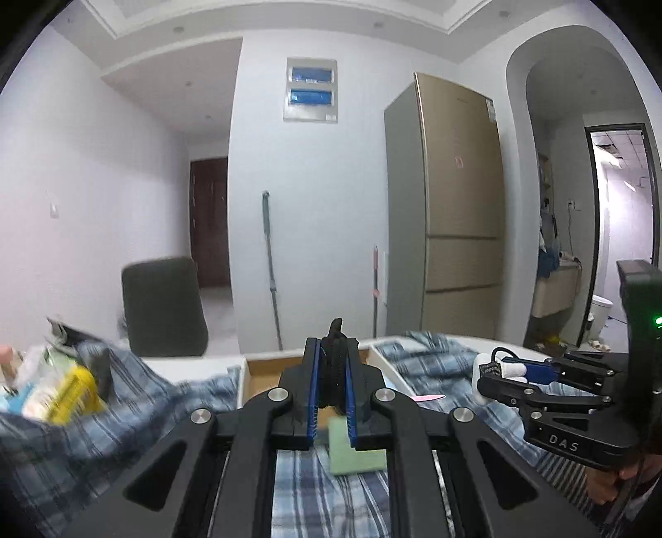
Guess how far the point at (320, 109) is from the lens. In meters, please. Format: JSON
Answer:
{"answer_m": 1.29}
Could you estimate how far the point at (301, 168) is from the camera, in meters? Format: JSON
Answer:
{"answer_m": 1.36}
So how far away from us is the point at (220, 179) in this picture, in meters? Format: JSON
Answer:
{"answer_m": 3.60}
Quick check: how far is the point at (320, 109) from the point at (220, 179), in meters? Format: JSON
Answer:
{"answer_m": 2.93}
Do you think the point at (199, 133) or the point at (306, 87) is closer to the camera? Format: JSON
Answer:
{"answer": "point at (306, 87)"}
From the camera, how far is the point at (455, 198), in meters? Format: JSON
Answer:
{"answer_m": 1.02}
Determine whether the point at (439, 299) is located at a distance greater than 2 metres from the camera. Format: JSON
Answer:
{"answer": false}
